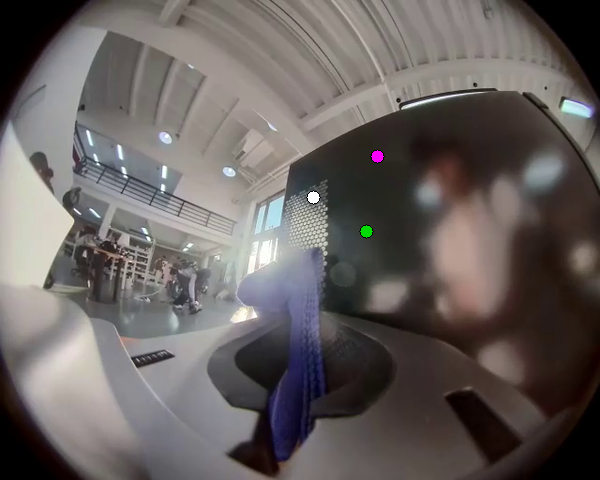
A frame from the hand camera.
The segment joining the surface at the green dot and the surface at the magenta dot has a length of 0.072 m.
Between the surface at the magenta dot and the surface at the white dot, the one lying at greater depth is the surface at the white dot.
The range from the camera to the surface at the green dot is 0.097 m.
